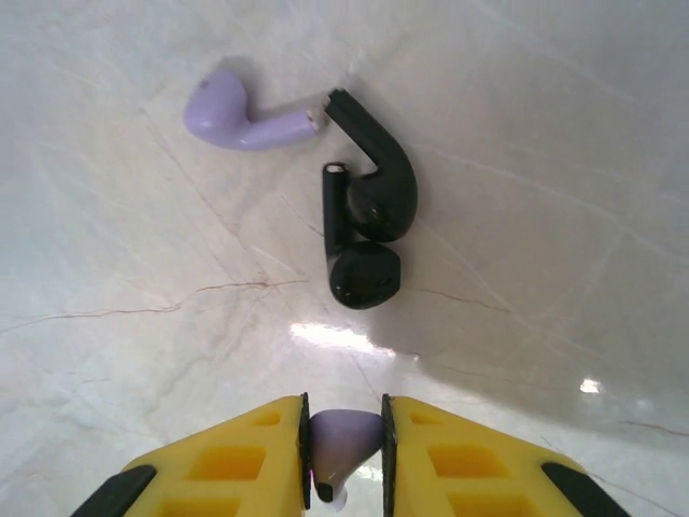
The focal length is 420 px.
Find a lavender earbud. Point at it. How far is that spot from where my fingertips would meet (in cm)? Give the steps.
Where the fingertips would meet: pixel (346, 419), depth ≈ 9.3 cm
Lavender earbud: pixel (216, 119), depth ≈ 9.3 cm
Forward = object depth - fingertip depth = 9.3 - 9.3 = 0.0 cm
Right of the fingertips ≈ -2.9 cm
Down from the fingertips ≈ -6.6 cm
Total distance = √(forward² + right² + down²) = √(0.0² + (-2.9)² + (-6.6)²) = 7.2 cm
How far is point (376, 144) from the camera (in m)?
0.085
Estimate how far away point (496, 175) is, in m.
0.083
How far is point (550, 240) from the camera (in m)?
0.082
